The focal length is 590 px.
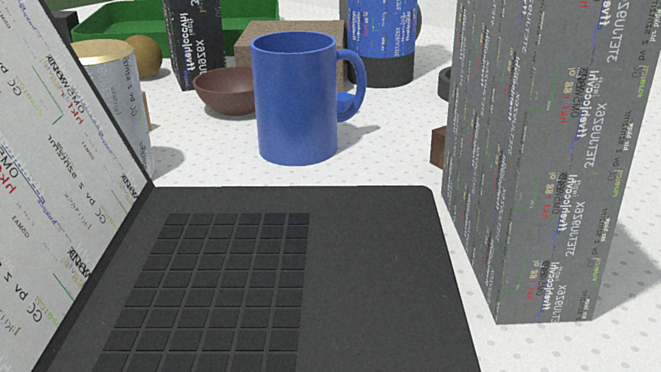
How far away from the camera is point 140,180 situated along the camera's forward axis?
48.9cm

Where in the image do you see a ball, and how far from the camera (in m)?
[146,54], 0.773 m

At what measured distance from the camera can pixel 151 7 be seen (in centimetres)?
108.1

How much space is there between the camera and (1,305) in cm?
30.9

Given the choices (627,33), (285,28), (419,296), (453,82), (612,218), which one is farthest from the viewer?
(285,28)

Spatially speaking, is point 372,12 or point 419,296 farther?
point 372,12

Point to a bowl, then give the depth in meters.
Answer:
(227, 83), 0.721 meters

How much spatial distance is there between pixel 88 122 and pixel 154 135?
19.4 cm

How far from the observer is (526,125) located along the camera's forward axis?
11.97 inches

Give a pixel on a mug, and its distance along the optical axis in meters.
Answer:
(299,96), 0.532 meters

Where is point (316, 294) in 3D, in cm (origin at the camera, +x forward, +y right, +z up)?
(37.9, -0.9, -6.9)

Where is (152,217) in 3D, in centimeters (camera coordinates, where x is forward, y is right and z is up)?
(46.5, -14.0, -2.5)

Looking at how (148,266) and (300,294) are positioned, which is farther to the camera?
(148,266)

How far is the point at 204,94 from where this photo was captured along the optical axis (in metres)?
0.650

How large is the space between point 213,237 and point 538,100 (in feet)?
0.820

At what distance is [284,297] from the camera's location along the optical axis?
0.375m

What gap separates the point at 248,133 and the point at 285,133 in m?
0.099

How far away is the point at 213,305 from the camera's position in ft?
1.218

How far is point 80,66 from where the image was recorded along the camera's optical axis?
0.456m

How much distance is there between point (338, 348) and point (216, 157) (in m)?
0.301
